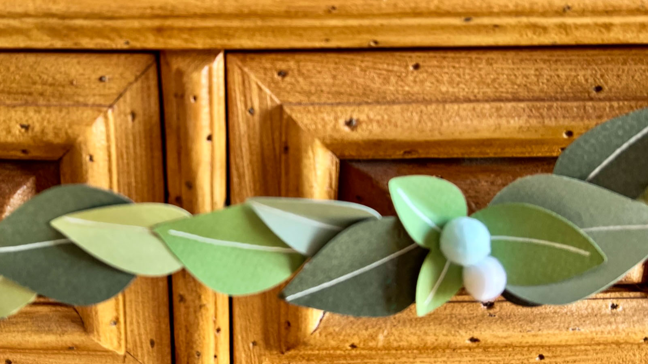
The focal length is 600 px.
Any idea how wide the white berry @ <465, 241> is? Round it.
2cm
